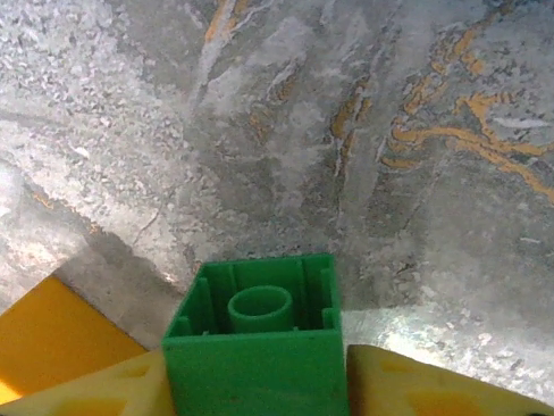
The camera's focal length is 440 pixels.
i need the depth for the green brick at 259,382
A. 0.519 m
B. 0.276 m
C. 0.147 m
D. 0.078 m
D
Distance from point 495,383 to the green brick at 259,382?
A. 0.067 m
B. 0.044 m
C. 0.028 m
A
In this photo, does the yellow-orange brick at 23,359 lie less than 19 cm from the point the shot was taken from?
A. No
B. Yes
B
